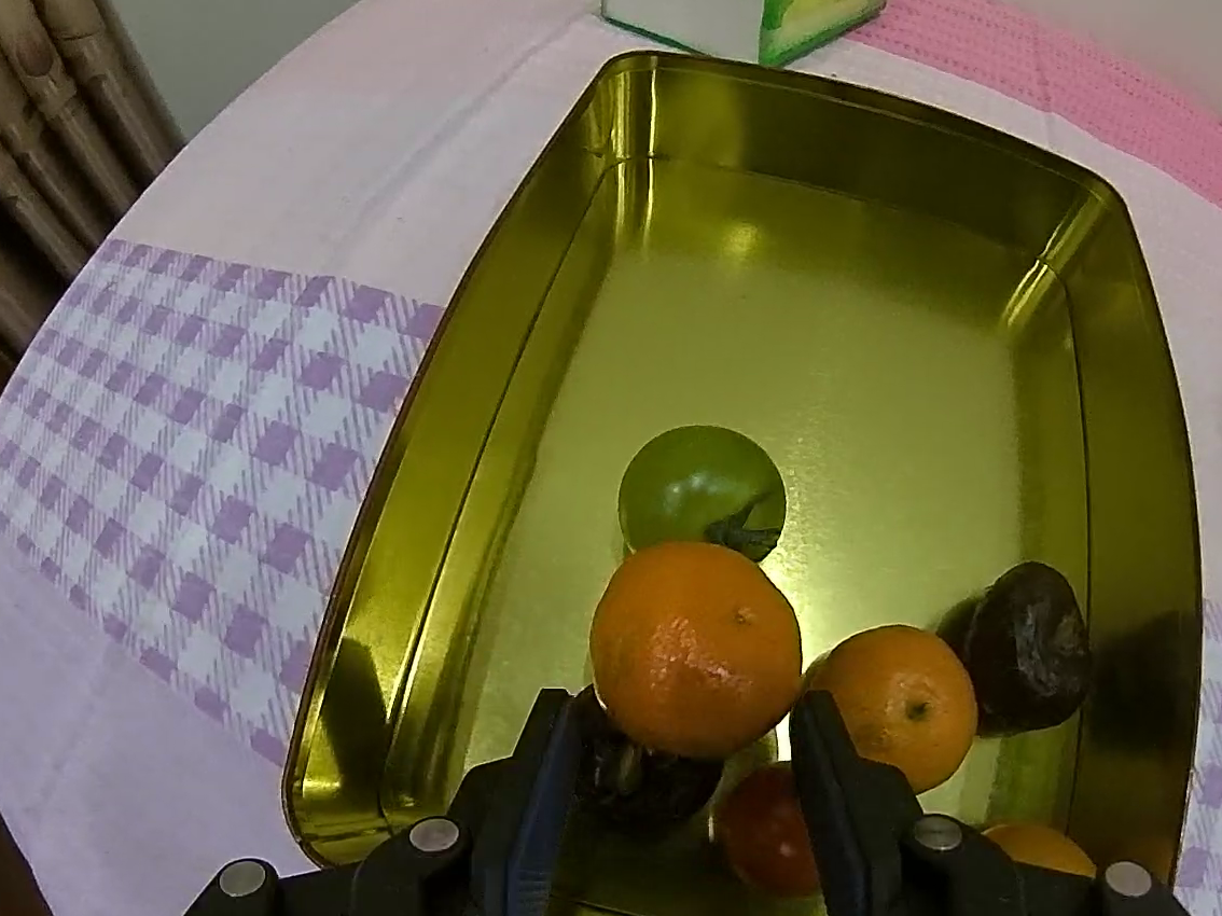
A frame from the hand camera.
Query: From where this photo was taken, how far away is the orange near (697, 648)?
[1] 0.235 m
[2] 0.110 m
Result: 2
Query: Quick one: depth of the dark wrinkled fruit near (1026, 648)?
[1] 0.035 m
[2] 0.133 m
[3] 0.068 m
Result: 2
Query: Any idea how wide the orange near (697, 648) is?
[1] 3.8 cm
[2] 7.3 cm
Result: 1
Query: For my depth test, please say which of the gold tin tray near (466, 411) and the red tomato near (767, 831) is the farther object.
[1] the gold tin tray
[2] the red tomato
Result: 1
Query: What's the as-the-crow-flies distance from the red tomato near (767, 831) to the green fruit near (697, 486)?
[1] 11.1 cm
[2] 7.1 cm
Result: 2
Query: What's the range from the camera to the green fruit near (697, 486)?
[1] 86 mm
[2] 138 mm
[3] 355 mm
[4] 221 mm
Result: 2
